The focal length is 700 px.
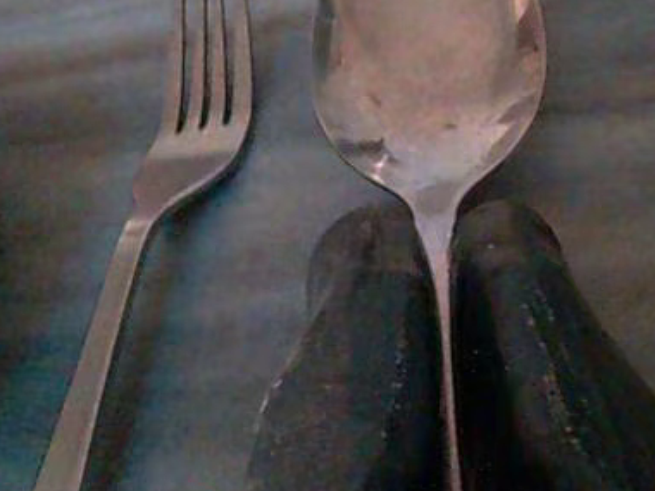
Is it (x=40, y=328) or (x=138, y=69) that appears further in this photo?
(x=138, y=69)

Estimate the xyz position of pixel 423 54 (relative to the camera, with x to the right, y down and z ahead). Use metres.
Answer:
(0.017, -0.034, 0.119)

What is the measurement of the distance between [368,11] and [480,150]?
3.4 centimetres

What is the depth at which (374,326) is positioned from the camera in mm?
70

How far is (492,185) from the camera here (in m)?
0.11

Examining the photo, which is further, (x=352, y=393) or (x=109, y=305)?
(x=109, y=305)

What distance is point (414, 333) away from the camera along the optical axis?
71 millimetres

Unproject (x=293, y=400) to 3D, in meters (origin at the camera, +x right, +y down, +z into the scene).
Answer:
(-0.003, 0.014, 0.064)

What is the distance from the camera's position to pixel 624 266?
94 mm

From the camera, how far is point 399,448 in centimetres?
6.0

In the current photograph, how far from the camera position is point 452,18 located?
0.12 meters

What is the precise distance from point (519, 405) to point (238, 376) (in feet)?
0.17

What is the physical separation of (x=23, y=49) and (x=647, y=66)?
162mm

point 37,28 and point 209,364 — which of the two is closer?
point 209,364

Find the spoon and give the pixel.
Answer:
[431,26]

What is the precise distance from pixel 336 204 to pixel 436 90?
2.6 centimetres

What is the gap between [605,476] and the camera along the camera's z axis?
5.9cm

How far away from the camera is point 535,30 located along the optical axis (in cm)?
11.7
